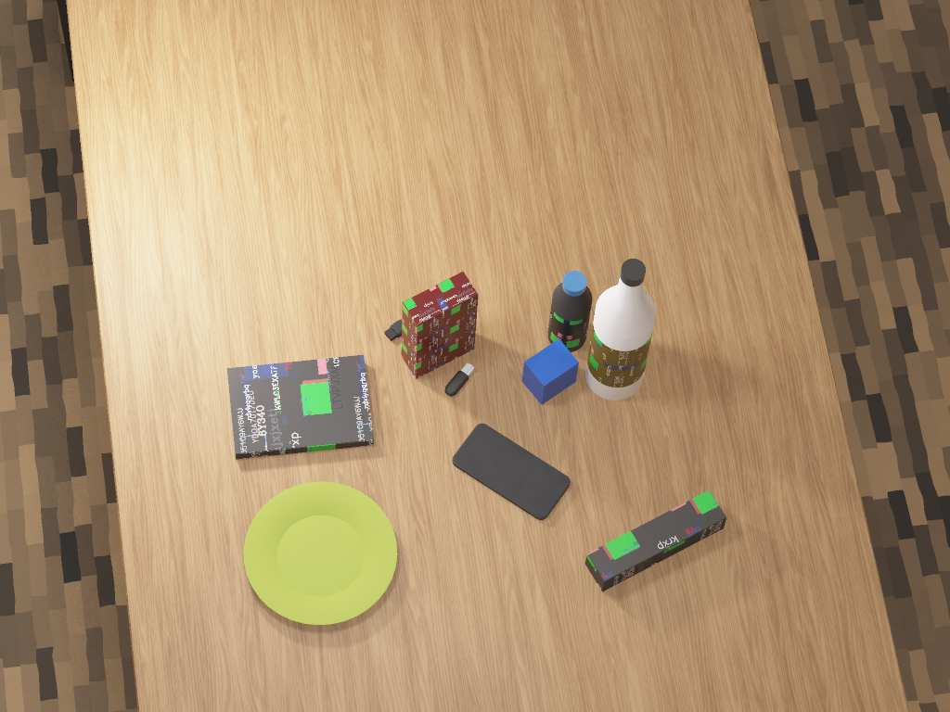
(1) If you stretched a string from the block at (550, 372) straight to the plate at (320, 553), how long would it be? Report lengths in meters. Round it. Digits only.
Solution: 0.4
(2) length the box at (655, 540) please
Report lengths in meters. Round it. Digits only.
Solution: 0.2
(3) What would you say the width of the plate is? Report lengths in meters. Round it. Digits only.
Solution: 0.2
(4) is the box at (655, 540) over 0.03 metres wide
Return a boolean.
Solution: true
